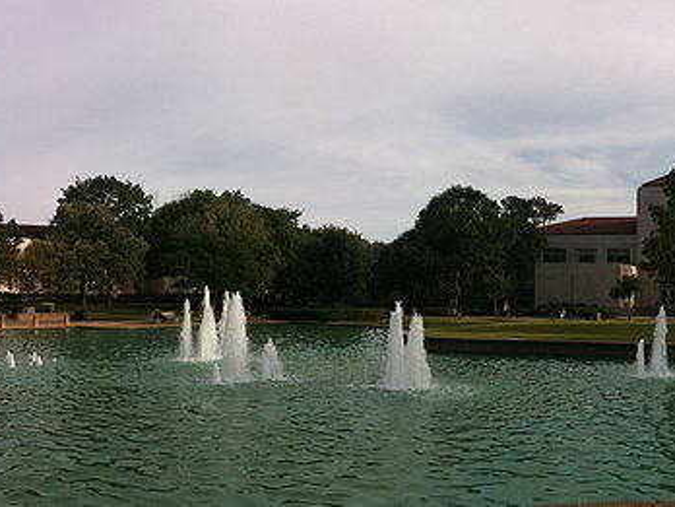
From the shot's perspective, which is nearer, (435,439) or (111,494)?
(111,494)

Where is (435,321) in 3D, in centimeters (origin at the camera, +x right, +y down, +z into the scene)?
(516, 355, 6173)

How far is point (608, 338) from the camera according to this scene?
39587mm

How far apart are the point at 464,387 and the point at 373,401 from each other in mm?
3718

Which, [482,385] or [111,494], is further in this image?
[482,385]

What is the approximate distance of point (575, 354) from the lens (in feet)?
119

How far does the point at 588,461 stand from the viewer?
608 inches

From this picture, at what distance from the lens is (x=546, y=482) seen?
13950mm

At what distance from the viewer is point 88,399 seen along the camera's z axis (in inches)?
950

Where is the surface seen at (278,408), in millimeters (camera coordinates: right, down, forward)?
(-1025, 2780, 21497)

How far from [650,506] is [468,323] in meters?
50.6

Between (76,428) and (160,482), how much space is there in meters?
5.52

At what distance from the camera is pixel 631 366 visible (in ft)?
108

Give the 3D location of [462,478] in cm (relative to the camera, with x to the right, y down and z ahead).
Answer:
(152, 272, 1425)

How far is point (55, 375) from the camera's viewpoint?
30.1 metres

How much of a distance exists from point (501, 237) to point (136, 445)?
62800 millimetres

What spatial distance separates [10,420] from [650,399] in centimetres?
1190

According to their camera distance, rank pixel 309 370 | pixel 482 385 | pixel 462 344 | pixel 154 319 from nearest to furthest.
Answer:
pixel 482 385 → pixel 309 370 → pixel 462 344 → pixel 154 319

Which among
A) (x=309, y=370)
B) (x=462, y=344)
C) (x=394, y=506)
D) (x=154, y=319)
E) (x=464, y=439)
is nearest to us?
(x=394, y=506)

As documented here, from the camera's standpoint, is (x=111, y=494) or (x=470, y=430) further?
(x=470, y=430)

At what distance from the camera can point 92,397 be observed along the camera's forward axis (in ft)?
80.4

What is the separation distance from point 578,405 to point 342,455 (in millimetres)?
7399

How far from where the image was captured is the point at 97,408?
2232cm
